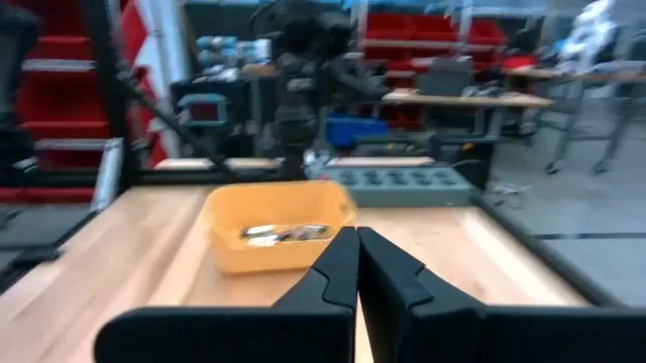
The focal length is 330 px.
the yellow bin at (278, 251) distance to camera: 43.6 cm
nearer the camera, pixel (470, 271) or pixel (254, 180): pixel (470, 271)
range pixel (103, 18) to pixel (254, 180): 41.2 cm
nearer of pixel (504, 57) and pixel (103, 18): pixel (103, 18)
pixel (519, 35) camera distance: 343.8 cm
pixel (519, 35) distance from the yellow bin at (278, 251): 403.0 cm
farther from camera (pixel (513, 273) vs pixel (470, 122)): pixel (470, 122)
